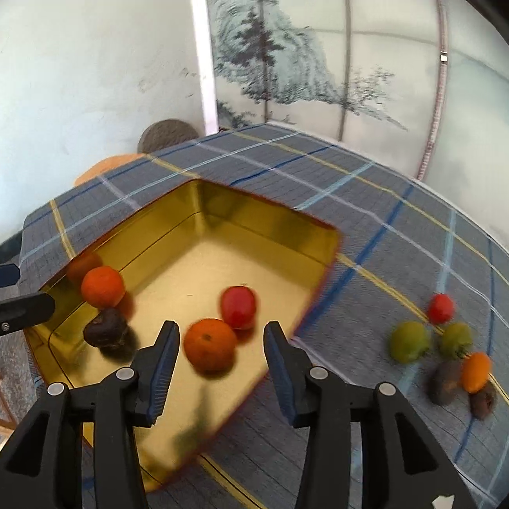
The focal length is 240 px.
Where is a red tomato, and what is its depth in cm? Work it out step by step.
Pixel: (238, 303)
Edges: (238, 286), (238, 329)
Span in pixels = 329 - 286 = 43 px
True span ~ 3.2 cm
Depth = focal length * true span / span in pixels = 240 * 3.2 / 43 = 17.9 cm
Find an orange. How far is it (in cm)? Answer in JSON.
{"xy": [103, 290], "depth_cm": 18.5}
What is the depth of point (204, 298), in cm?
20.8
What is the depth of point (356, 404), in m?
0.061
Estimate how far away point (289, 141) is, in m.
0.472
